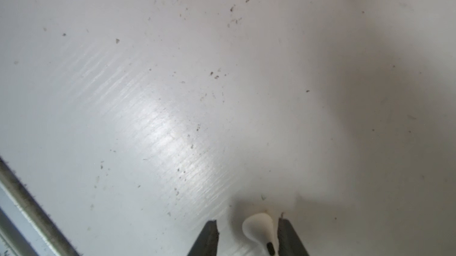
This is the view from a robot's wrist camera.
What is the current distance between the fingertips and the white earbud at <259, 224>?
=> 1.8 centimeters
